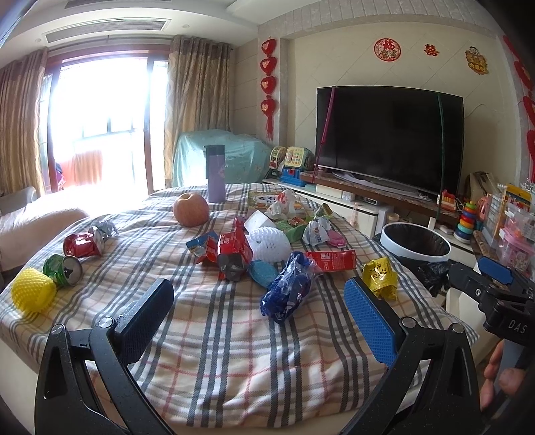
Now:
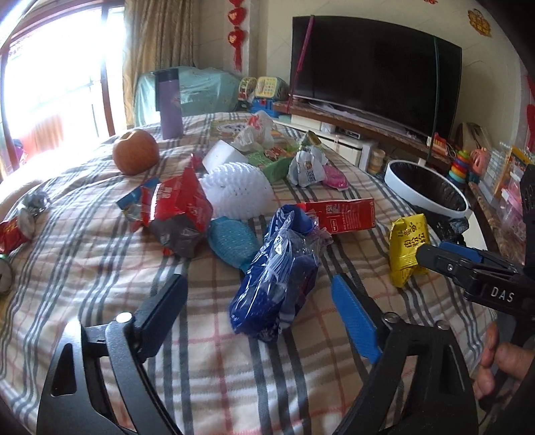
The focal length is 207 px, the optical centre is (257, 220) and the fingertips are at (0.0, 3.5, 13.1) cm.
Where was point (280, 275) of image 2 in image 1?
[288, 282]
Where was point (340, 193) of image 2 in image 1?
[339, 249]
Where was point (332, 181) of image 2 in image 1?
[334, 242]
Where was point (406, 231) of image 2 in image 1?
[375, 268]
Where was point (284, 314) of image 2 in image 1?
[289, 302]
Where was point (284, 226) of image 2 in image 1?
[293, 261]
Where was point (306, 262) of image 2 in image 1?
[302, 277]
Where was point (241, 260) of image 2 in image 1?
[268, 283]
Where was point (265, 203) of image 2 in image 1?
[285, 254]
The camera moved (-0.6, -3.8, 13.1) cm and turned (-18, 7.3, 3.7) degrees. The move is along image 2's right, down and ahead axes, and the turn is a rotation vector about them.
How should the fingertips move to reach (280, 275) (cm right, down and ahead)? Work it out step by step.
Match in image 1: (288, 282)
Lens distortion: small
Corrected for the turn = (288, 282) rotated by (18, -7.3, -3.7) degrees = (262, 214)
Disparity in y = 214 − 275 = -61 px
Pixels from centre = 214 − 220 = -6 px
Depth = (focal length × move down − pixels from centre × move ahead) / disparity = (207 × (-3.8) − (-6) × 13.1) / (-61) = (-786.6 − (-78.6)) / (-61) = -708 / (-61) = 11.6 cm
Right of the camera = (x − centre x) × depth / focal length = (280 − 257) × 11.6 / 207 = 1.3 cm
Down from the camera = (y − centre y) × depth / focal length = (275 − 220) × 11.6 / 207 = 3.1 cm
Offset = (right, down, depth) − fingertips = (1.3, 3.1, 11.6) − (0.0, 3.5, 13.1) = (1.3, -0.4, -1.5) cm
Between the fingers? yes
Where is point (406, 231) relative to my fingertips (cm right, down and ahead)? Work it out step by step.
Match in image 1: (375, 268)
Lens distortion: too large to triangulate
Estimated depth ≈ 16.4 cm
Right of the camera ≈ 14.6 cm
Down from the camera ≈ 1.1 cm
Offset = (right, down, depth) − fingertips = (14.6, 1.1, 16.4) − (0.0, 3.5, 13.1) = (14.6, -2.4, 3.3) cm
Between the fingers? no
